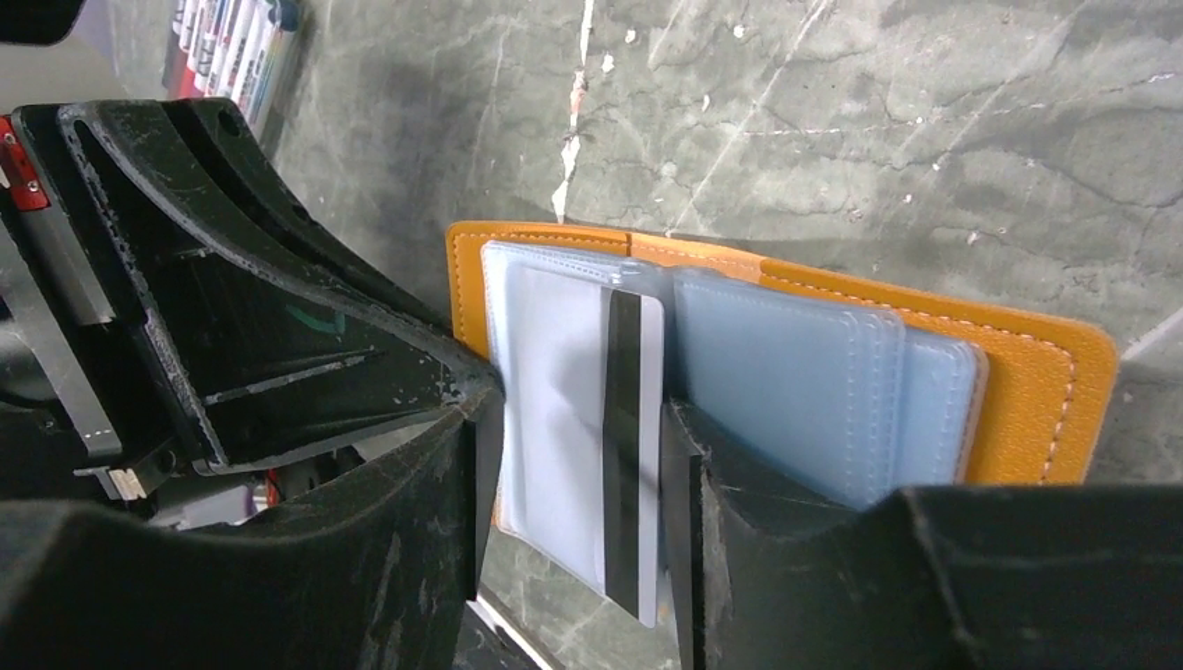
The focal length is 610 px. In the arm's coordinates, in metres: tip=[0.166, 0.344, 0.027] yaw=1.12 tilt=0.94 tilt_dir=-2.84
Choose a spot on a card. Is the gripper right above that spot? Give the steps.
Card: at (565, 351)
Going straight down, the gripper lands at: (594, 402)
Offset right in the image ~ -0.009 m
Offset up in the image ~ 0.012 m
Image right, in the arm's axes = (cos(yaw), sin(yaw)) = (cos(1.12), sin(1.12)) = (0.436, 0.900)
Image up, in the arm's axes = (-sin(yaw), cos(yaw)) = (-0.900, 0.436)
Move = offset right * image right + offset up * image up = -0.009 * (0.436, 0.900) + 0.012 * (-0.900, 0.436) = (-0.015, -0.003) m
New position = tip + move = (0.166, 0.344) + (-0.015, -0.003) = (0.151, 0.341) m
Length of the move = sqrt((-0.015)**2 + (-0.003)**2) = 0.015 m
Lined up (within 0.02 m)? 0.015 < 0.02, so yes
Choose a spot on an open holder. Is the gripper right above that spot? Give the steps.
Open holder: at (1033, 406)
Going straight down, the gripper lands at: (594, 402)
Offset right in the image ~ 0.088 m
Offset up in the image ~ 0.019 m
Image right, in the arm's axes = (cos(yaw), sin(yaw)) = (cos(1.12), sin(1.12)) = (0.436, 0.900)
Image up, in the arm's axes = (-sin(yaw), cos(yaw)) = (-0.900, 0.436)
Move = offset right * image right + offset up * image up = 0.088 * (0.436, 0.900) + 0.019 * (-0.900, 0.436) = (0.021, 0.087) m
New position = tip + move = (0.166, 0.344) + (0.021, 0.087) = (0.187, 0.431) m
Length of the move = sqrt(0.021**2 + 0.087**2) = 0.089 m
Lined up (within 0.02 m)? 0.089 >= 0.02, so no
